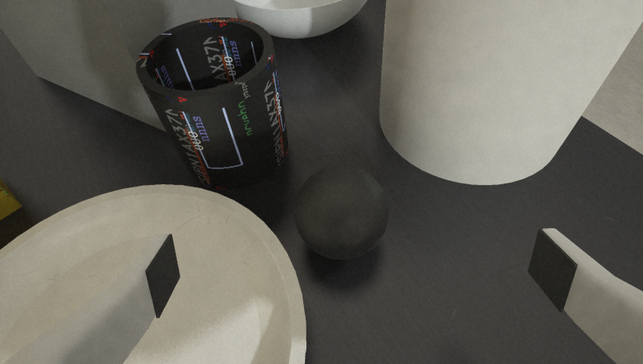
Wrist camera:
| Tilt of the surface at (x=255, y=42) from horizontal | 90° |
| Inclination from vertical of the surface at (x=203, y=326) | 90° |
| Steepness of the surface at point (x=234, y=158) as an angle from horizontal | 89° |
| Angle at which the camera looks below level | 52° |
